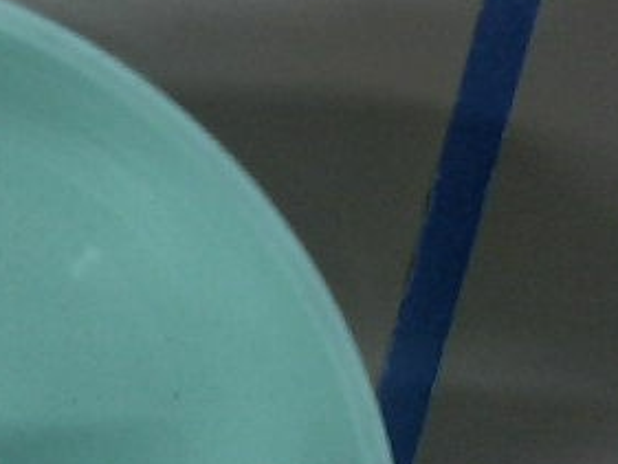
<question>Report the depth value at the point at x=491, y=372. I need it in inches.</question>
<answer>7.4</answer>
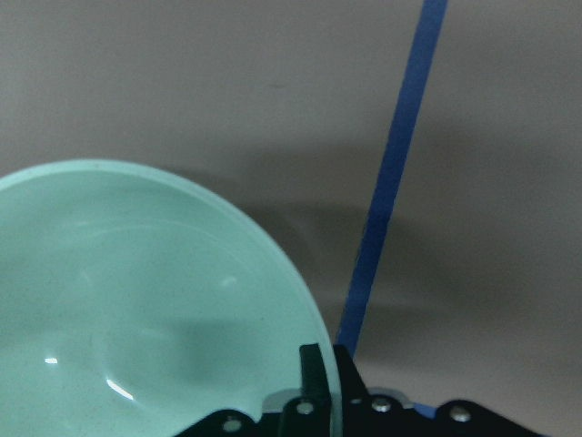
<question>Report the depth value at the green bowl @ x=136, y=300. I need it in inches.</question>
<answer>7.0</answer>
